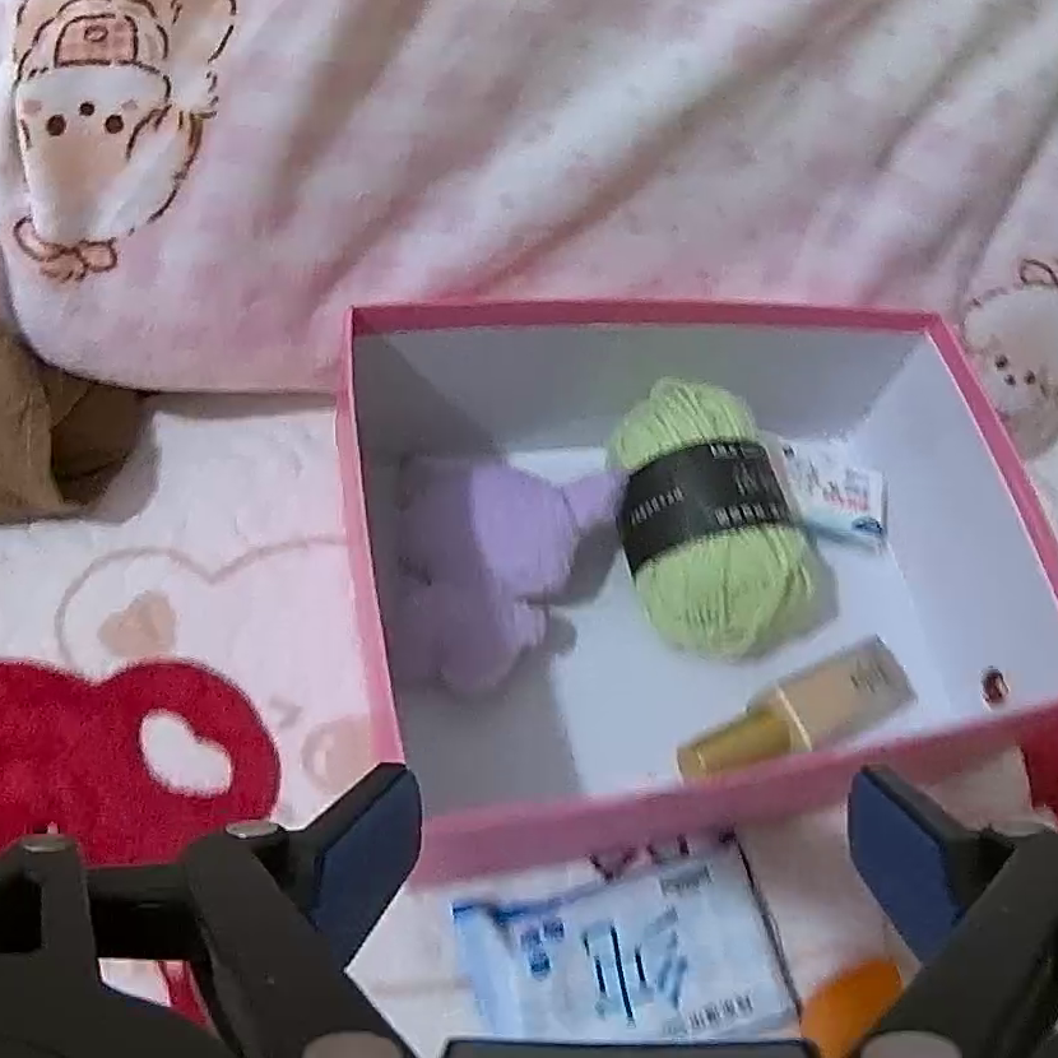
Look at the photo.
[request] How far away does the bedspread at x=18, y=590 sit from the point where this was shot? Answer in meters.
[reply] Around 0.352 m
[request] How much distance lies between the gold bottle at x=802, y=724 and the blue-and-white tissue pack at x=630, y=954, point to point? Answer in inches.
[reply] Around 4.7 in
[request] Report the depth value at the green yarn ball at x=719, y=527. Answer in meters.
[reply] Around 0.383 m
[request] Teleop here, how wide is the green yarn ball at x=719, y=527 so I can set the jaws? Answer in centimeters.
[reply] Around 7.5 cm
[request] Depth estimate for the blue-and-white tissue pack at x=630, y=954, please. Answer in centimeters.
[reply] Around 34.0 cm
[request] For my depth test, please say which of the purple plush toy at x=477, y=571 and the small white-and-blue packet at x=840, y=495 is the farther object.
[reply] The small white-and-blue packet
